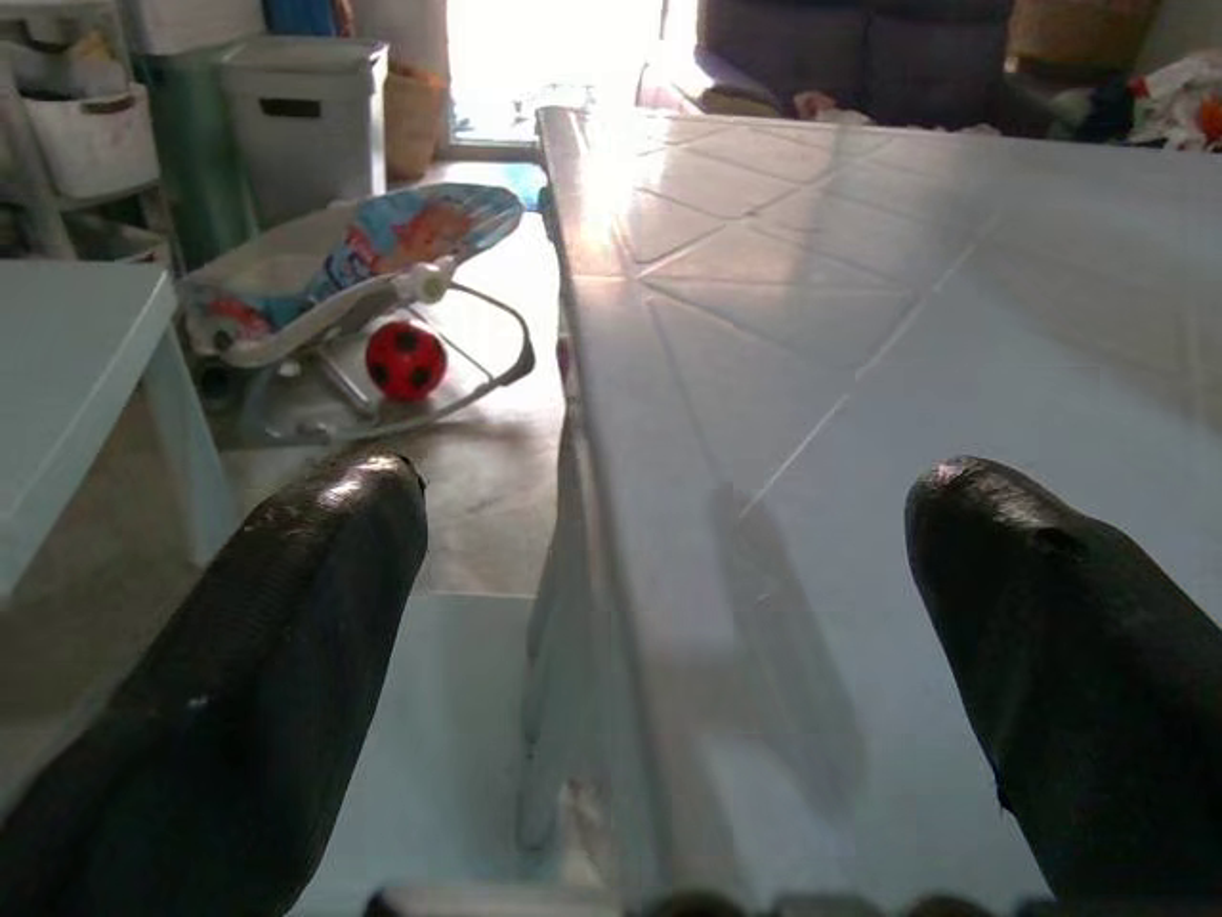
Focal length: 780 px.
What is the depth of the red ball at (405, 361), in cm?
135.1
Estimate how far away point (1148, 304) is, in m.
0.371
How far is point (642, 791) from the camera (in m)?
0.139
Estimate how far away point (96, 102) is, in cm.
120.7
